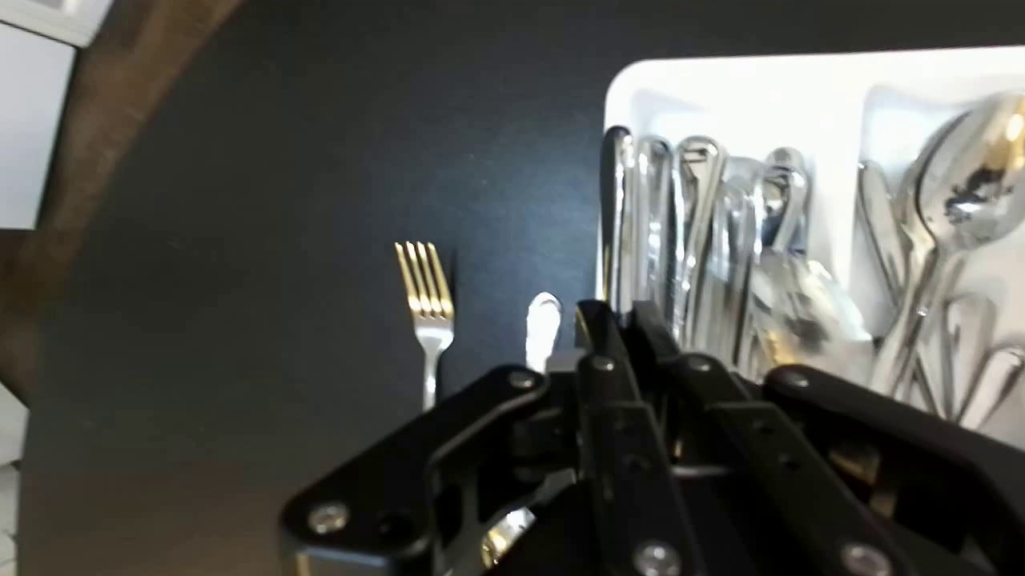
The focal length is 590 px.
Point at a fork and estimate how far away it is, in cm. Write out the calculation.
Position in the image: (432, 309)
Endpoints: (413, 326), (453, 318)
Apparent size = √((453 − 413)² + (326 − 318)²) = 41 px
Physical size ≈ 2.4 cm
Distance = focal length × physical size ÷ apparent size = 590 × 2.4 ÷ 41 = 34.5 cm
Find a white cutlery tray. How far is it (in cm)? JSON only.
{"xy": [852, 106], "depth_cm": 23.7}
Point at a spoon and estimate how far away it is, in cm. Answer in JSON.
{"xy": [966, 205], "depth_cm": 23.8}
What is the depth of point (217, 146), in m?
0.380
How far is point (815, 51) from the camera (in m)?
0.278
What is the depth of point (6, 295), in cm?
152.6
